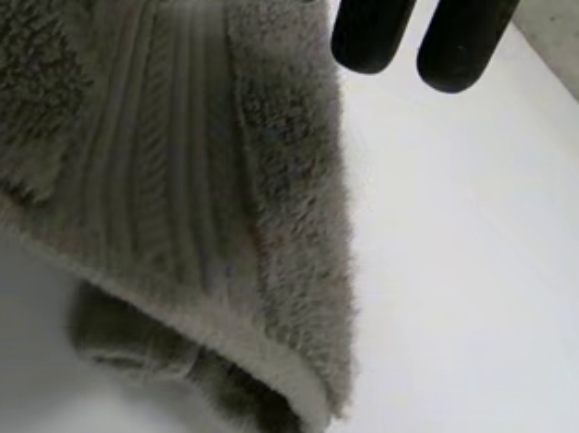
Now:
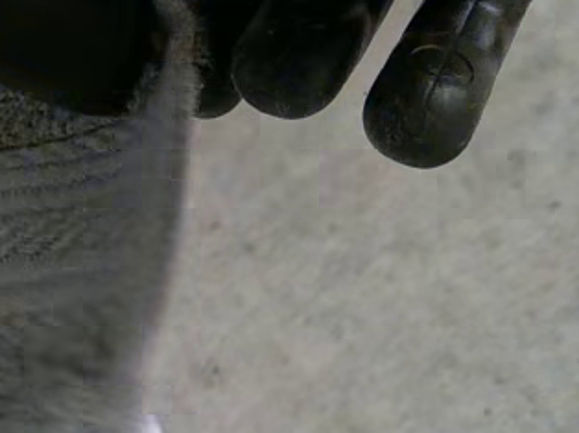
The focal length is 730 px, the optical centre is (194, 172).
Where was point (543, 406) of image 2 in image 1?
out of view
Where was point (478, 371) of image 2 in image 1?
out of view
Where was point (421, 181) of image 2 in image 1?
out of view
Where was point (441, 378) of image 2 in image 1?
out of view
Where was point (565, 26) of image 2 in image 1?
out of view
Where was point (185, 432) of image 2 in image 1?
[575, 56]
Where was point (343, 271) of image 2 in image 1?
out of view
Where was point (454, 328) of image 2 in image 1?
out of view
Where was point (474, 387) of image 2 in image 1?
out of view
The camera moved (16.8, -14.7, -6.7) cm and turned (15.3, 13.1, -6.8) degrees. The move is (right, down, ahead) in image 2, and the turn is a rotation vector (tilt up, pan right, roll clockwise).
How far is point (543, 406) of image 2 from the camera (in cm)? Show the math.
Match in image 1: out of view, so can't triangulate
Depth ≈ 57.3 cm
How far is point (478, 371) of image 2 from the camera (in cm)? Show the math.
Match in image 1: out of view, so can't triangulate
Depth ≈ 59.2 cm
